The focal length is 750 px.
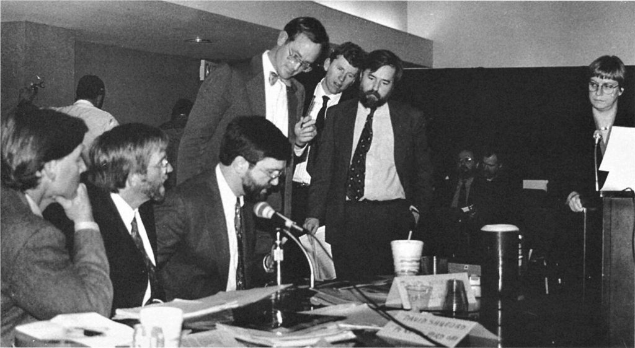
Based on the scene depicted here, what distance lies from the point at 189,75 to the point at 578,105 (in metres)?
4.17

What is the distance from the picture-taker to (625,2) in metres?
6.97

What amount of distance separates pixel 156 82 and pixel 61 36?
1982 mm

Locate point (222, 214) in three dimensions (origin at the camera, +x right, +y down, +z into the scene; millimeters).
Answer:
(-312, 134, 2475)

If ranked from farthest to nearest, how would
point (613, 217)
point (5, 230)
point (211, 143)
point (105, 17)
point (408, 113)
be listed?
point (105, 17), point (408, 113), point (211, 143), point (613, 217), point (5, 230)

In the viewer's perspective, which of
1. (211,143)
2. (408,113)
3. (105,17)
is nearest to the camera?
(211,143)

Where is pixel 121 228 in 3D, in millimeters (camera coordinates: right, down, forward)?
(-562, 157, 2146)

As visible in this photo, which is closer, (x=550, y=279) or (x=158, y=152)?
(x=158, y=152)

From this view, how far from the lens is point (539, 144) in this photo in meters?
6.38

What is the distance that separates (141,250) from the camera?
7.20 feet

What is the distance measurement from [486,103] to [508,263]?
4491 mm

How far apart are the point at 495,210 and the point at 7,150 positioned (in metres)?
4.88

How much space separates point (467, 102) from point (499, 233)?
4534 mm

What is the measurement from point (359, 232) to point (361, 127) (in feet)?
1.69

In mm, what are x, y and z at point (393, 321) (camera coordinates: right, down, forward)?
(175, 340, 1729)

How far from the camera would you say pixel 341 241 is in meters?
3.59

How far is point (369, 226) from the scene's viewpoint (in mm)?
3502

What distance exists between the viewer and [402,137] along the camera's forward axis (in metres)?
3.59

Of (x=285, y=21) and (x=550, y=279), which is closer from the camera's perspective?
(x=550, y=279)

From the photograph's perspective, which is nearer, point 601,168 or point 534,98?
point 601,168

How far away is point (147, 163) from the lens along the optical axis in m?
2.25

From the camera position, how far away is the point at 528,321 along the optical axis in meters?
1.92

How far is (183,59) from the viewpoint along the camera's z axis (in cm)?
821
